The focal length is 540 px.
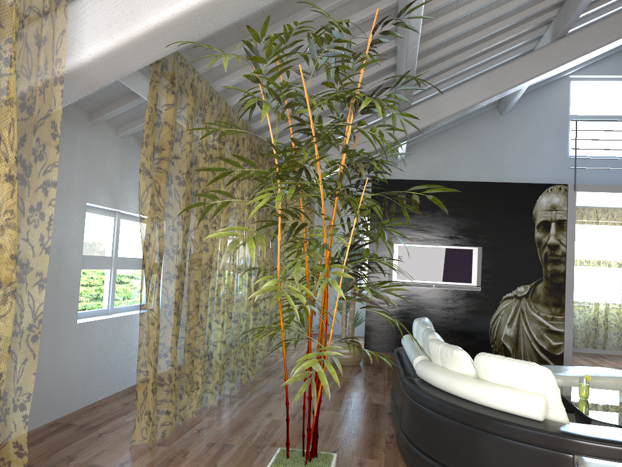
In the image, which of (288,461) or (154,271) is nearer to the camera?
(288,461)

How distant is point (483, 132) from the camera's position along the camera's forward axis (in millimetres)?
9691

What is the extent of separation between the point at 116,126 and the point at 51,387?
2.13m

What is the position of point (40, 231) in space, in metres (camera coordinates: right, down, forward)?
(-3.41, -0.02, 6.79)

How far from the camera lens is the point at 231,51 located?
159 inches

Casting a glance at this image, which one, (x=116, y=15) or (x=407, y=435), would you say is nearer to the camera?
(x=116, y=15)

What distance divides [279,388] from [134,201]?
7.40 feet

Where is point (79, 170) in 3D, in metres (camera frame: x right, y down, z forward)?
(-1.74, -0.47, 4.07)

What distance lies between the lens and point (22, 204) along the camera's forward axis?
22.6 feet

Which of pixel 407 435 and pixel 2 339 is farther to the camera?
pixel 2 339

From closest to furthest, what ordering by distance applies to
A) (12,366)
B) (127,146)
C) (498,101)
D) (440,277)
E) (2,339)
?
(127,146)
(12,366)
(440,277)
(498,101)
(2,339)

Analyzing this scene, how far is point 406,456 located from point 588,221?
12837 mm

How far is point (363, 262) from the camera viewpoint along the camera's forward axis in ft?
8.22

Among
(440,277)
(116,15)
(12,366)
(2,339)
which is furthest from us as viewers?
(2,339)

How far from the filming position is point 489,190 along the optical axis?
7.98 m

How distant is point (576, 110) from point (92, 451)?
31.0ft

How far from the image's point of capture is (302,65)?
484 centimetres

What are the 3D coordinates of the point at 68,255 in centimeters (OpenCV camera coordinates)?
(-179, 16, 398)

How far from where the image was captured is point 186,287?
743cm

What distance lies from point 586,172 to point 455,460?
801 cm

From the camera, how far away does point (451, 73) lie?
267 inches

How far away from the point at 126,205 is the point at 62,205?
95 cm

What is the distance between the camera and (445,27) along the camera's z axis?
213 inches
